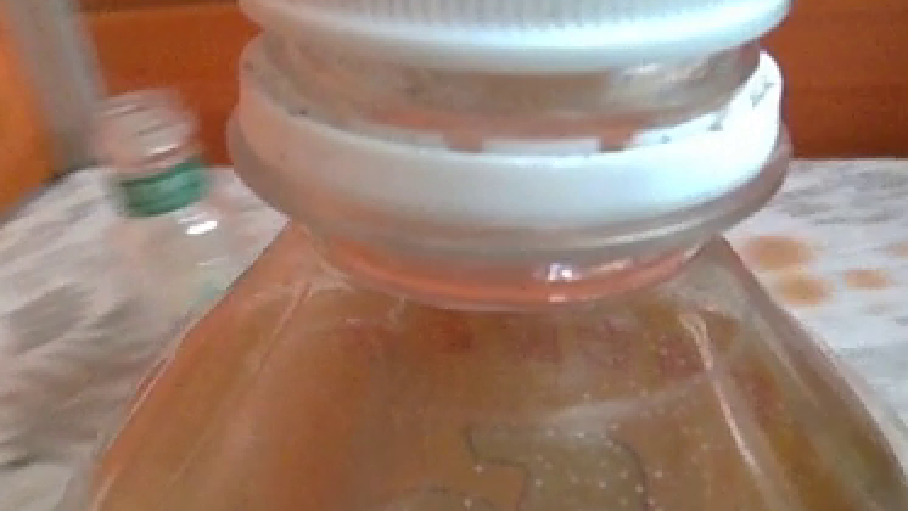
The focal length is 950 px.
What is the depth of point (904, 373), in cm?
43.8
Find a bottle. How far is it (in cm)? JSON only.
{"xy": [176, 239], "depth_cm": 41.9}
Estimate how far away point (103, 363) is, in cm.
52.9
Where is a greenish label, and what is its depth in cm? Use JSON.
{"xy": [171, 191], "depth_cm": 41.3}
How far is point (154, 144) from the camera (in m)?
0.406
